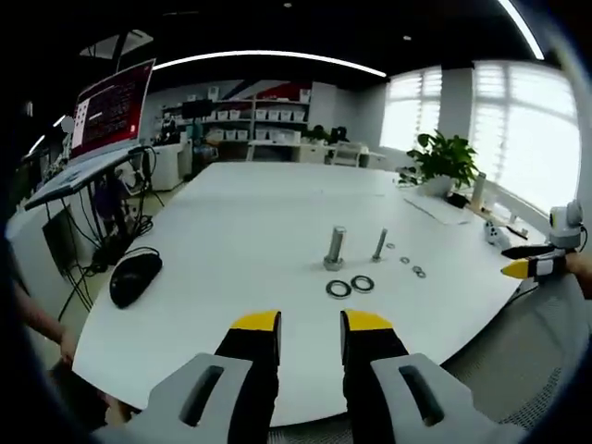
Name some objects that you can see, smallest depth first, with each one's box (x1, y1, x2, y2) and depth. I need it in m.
- small metal nut: [324, 256, 344, 271], 0.295 m
- silver metal bolt: [324, 227, 346, 271], 0.295 m
- green potted plant: [399, 130, 478, 197], 0.789 m
- white storage bin: [207, 86, 219, 102], 3.932 m
- white storage bin: [226, 130, 237, 141], 4.363 m
- white storage bin: [255, 109, 267, 120], 4.369 m
- white storage bin: [237, 130, 249, 141], 4.442 m
- white storage bin: [268, 110, 279, 121], 4.443 m
- white storage bin: [300, 89, 311, 104], 4.472 m
- white storage bin: [280, 110, 292, 121], 4.510 m
- white storage bin: [294, 111, 305, 123], 4.600 m

